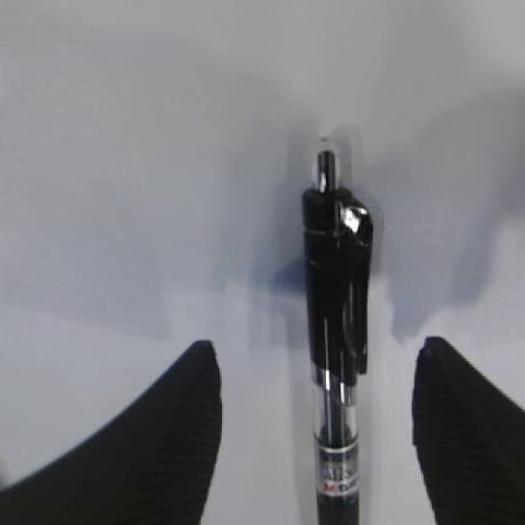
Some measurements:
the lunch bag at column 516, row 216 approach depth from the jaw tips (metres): No lunch bag in view
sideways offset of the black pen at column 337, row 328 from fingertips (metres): right: 0.006
